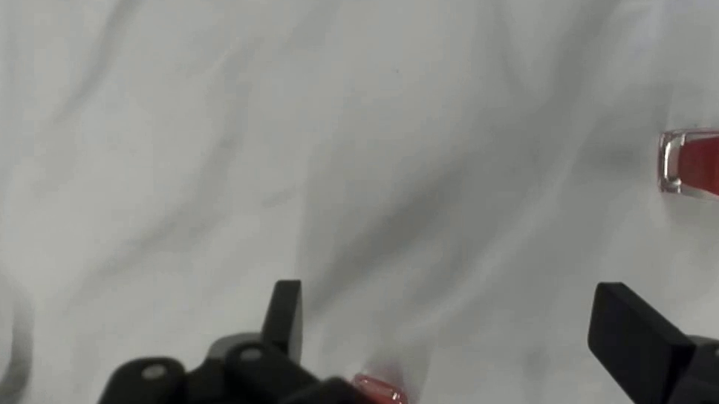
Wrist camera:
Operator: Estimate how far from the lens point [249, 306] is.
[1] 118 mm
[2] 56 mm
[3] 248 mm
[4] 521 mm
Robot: 3
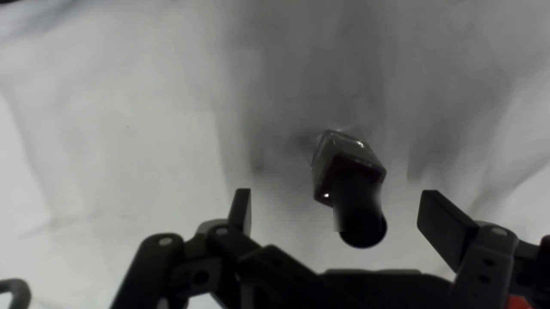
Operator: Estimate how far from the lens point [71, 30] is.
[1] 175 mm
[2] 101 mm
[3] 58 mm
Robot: 1
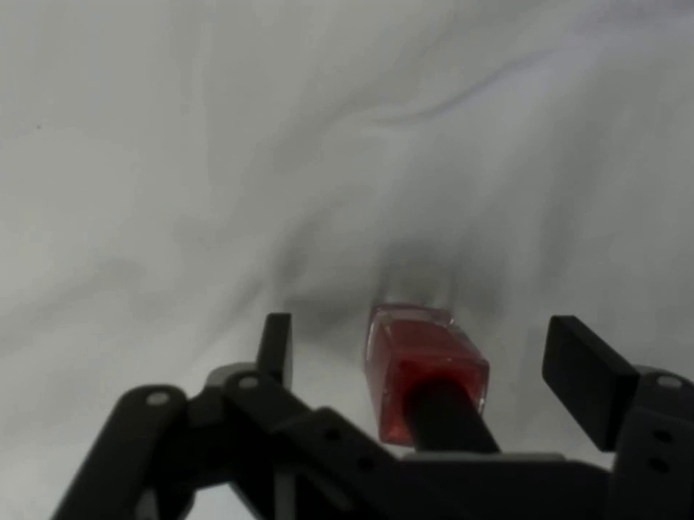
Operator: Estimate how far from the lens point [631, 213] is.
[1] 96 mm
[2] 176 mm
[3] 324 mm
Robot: 2
